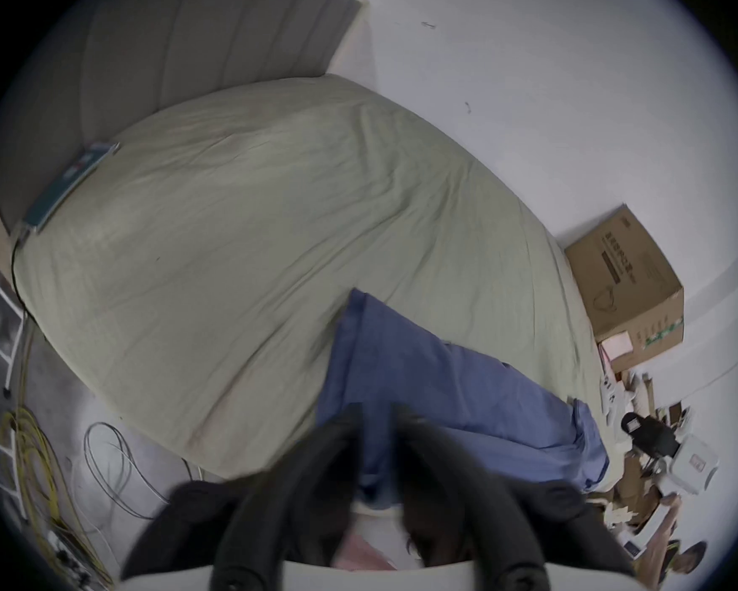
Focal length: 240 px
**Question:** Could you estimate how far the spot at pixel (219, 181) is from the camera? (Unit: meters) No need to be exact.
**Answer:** 0.22 m

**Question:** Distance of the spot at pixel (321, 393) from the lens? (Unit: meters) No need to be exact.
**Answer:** 0.17 m

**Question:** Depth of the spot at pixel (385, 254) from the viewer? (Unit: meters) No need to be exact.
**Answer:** 0.28 m

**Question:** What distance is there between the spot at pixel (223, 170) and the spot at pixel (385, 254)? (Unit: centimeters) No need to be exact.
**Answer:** 22 cm

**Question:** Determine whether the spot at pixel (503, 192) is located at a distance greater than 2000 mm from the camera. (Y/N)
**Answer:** N

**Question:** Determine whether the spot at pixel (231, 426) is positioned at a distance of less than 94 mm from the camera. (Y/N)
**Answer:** N

